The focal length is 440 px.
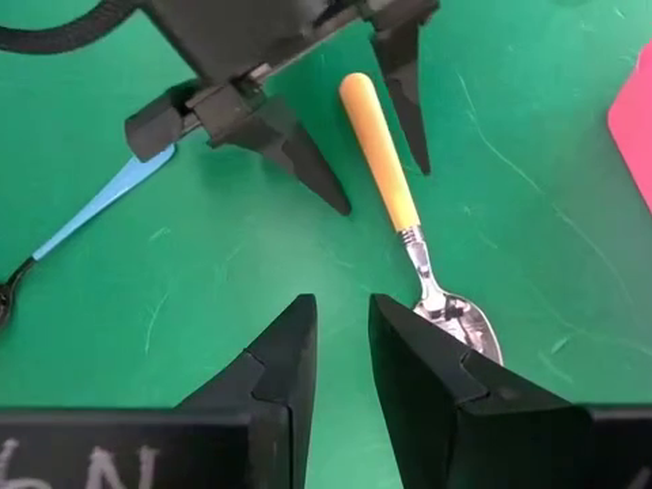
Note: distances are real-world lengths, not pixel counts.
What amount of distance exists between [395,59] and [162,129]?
4.33 inches

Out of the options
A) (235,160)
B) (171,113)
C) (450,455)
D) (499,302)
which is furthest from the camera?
(235,160)

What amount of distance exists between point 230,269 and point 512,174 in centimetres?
16.5

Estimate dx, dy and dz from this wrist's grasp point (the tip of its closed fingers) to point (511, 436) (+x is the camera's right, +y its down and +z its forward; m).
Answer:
(0.014, 0.004, -0.060)

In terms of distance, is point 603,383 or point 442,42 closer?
point 603,383

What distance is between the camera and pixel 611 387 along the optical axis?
0.22 metres

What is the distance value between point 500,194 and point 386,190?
0.06 metres

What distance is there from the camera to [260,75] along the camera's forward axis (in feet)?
0.65

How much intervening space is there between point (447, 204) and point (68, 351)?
0.782 ft

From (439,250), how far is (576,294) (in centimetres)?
7.1

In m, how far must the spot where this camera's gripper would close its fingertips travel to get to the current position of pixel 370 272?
0.14

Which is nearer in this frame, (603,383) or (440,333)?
(440,333)

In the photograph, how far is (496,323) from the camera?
231 mm

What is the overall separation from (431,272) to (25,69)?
0.30 meters

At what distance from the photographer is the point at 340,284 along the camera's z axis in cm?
24.4

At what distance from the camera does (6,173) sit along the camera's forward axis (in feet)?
0.93

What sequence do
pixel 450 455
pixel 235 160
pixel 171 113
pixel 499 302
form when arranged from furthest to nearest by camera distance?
1. pixel 235 160
2. pixel 499 302
3. pixel 171 113
4. pixel 450 455

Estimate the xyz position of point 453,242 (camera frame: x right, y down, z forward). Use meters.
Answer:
(0.068, -0.001, 0.240)

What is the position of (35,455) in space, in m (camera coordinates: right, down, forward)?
(-0.022, 0.016, 0.033)

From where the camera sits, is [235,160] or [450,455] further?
[235,160]

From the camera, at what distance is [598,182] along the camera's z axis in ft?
0.77

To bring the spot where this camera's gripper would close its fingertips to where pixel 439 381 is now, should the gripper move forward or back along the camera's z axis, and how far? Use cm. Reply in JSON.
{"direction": "back", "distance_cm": 4.2}

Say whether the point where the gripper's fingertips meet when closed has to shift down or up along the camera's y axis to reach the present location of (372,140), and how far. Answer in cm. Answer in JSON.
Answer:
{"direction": "up", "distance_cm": 7.5}

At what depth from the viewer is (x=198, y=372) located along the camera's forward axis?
24.7 centimetres

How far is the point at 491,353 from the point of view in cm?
22.6

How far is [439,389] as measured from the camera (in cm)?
6.7

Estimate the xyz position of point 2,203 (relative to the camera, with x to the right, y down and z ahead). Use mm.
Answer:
(-213, -27, 280)
